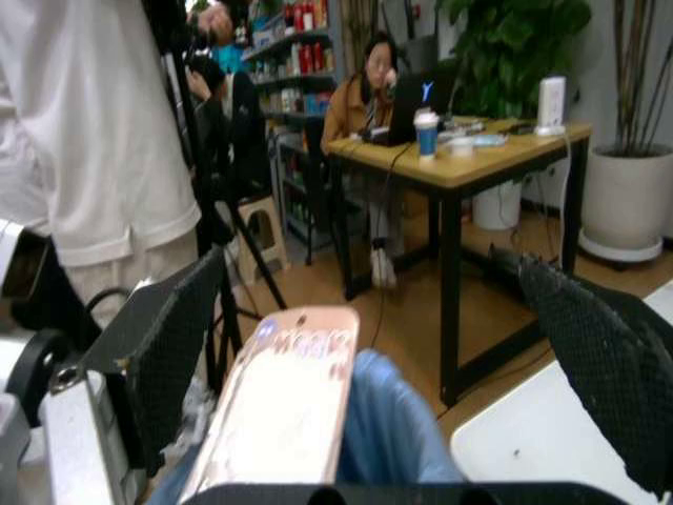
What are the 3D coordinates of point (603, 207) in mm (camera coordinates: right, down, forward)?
(1499, -186, 1882)

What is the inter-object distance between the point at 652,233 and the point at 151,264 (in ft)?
7.93

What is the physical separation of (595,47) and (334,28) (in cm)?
174.2

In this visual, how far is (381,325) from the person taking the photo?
1.87m

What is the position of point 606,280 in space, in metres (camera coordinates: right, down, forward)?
(1.509, 0.117, 1.871)

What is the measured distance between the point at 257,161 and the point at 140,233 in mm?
1831

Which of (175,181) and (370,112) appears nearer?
(175,181)

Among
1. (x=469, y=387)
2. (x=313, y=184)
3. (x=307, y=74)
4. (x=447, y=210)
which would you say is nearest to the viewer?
(x=447, y=210)

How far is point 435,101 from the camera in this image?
5.201 feet

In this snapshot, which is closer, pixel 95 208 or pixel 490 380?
pixel 95 208

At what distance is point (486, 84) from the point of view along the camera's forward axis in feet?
7.31

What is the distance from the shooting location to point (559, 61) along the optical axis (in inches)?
84.97

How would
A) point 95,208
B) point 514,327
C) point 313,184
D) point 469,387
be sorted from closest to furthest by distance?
point 95,208 < point 469,387 < point 514,327 < point 313,184

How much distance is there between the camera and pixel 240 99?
220.0 cm

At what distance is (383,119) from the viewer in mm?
1953

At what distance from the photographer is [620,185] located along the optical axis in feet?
5.91

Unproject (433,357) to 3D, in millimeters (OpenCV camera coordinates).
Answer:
(474, 374, 1619)

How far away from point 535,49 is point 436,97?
999mm

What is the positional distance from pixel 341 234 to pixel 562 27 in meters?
1.63

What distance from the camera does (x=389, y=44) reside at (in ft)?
6.06

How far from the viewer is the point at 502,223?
8.138 ft

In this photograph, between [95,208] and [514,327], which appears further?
[514,327]

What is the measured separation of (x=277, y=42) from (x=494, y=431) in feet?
9.33
